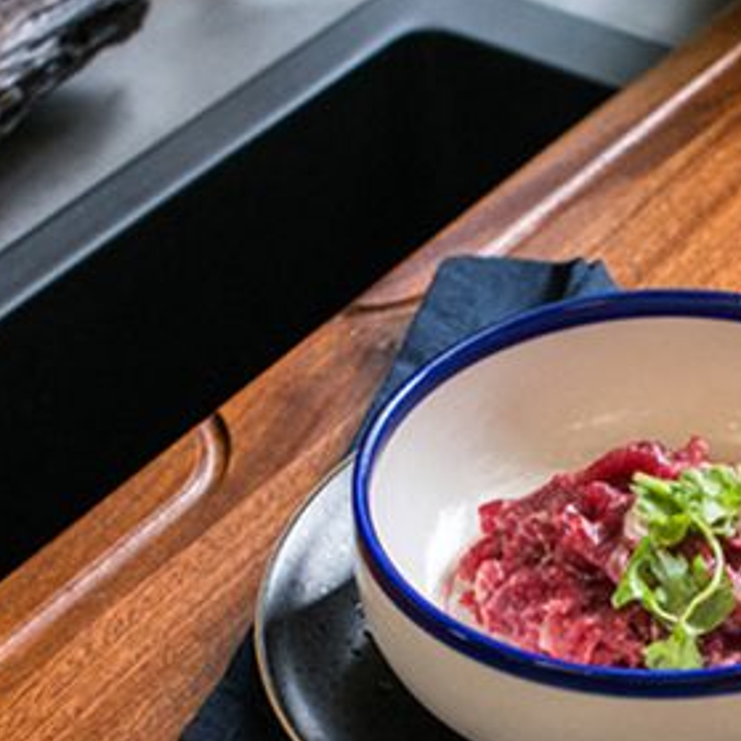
Tell me the distance from the viewpoint to the white enamel bowl. Reply in plain English.
The depth is 106.0 cm.

